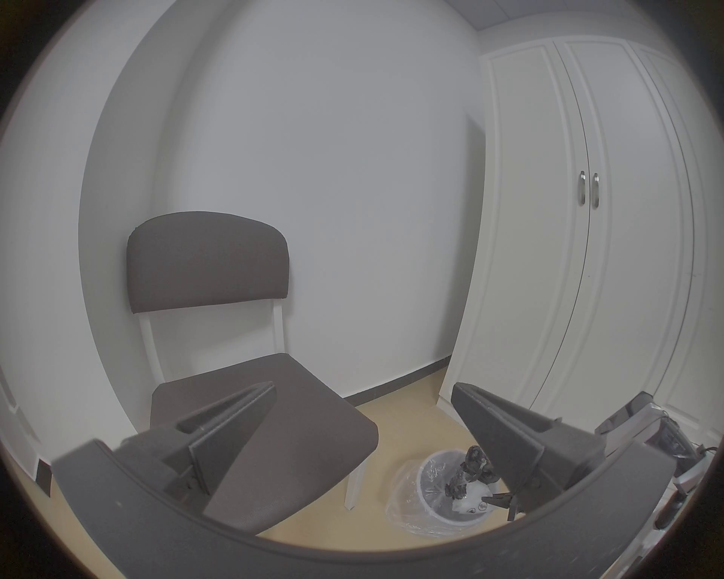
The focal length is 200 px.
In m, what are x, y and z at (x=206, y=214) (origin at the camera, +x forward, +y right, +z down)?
(0.339, -0.339, -0.164)

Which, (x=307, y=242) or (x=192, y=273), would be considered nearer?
(x=192, y=273)

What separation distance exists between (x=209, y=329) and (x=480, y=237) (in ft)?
3.224

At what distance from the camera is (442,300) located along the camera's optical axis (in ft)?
3.347

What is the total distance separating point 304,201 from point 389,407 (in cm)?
97.2

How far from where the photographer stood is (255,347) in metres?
0.547

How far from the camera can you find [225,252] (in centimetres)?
37.4

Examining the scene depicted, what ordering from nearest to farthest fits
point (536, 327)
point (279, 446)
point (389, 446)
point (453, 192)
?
point (279, 446), point (536, 327), point (389, 446), point (453, 192)

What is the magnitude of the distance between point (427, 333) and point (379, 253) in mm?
560

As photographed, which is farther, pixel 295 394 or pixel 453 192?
pixel 453 192

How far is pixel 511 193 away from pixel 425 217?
36.3 cm

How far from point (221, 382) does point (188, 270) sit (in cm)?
25.5

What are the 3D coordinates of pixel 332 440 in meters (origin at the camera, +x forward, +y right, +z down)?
(0.279, -0.050, 0.256)

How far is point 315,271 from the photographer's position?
23.79 inches

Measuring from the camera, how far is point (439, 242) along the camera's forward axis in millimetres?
889

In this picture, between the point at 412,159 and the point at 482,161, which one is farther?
the point at 482,161

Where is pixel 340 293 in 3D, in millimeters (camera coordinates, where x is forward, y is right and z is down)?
(673, -75, 11)

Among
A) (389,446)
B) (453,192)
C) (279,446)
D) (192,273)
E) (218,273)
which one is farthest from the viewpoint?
(453,192)

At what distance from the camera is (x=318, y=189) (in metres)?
0.539

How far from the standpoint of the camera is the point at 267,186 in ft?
1.511

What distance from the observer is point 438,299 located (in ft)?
3.273

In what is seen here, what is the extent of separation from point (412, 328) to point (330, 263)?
1.806 ft

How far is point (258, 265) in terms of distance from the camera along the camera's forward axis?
436 millimetres
